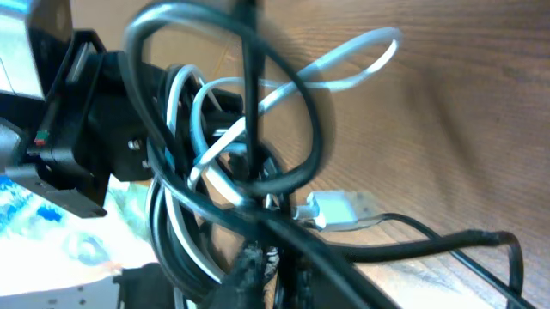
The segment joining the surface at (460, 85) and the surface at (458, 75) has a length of 12 mm.
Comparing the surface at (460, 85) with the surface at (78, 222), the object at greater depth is the surface at (78, 222).
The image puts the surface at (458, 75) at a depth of 277 mm.
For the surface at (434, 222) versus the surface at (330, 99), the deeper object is the surface at (330, 99).
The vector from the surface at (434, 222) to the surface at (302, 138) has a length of 230 mm.
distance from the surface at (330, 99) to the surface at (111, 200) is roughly 785 mm
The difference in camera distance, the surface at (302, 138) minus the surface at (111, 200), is -434 mm.
